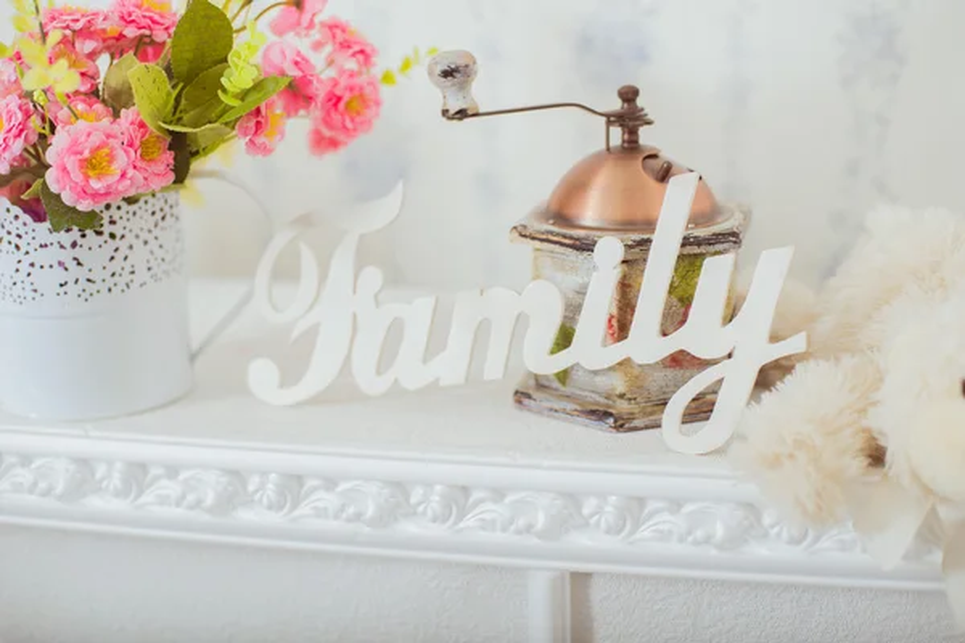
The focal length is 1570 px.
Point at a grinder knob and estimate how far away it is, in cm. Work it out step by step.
Pixel: (455, 82)
Endpoints: (449, 52), (460, 119)
Apparent size = √((460 − 449)² + (119 − 52)²) = 68 px
Physical size ≈ 4.1 cm
Depth = focal length × physical size ÷ apparent size = 1570 × 4.1 ÷ 68 = 94.7 cm
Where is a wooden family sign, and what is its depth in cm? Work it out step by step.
Pixel: (542, 309)
Endpoints: (267, 319), (803, 333)
Apparent size = √((803 − 267)² + (333 − 319)²) = 536 px
Physical size ≈ 31.5 cm
Depth = focal length × physical size ÷ apparent size = 1570 × 31.5 ÷ 536 = 92.3 cm
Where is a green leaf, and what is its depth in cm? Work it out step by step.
Pixel: (151, 94)
Endpoints: (145, 65), (163, 134)
Apparent size = √((163 − 145)² + (134 − 65)²) = 71 px
Physical size ≈ 4.1 cm
Depth = focal length × physical size ÷ apparent size = 1570 × 4.1 ÷ 71 = 90.7 cm
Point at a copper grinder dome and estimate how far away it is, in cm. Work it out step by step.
Pixel: (624, 182)
Endpoints: (552, 192), (702, 177)
Apparent size = √((702 − 552)² + (192 − 177)²) = 151 px
Physical size ≈ 8.9 cm
Depth = focal length × physical size ÷ apparent size = 1570 × 8.9 ÷ 151 = 92.5 cm
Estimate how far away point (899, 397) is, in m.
0.81
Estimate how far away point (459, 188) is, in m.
1.21
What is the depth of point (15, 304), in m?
0.95
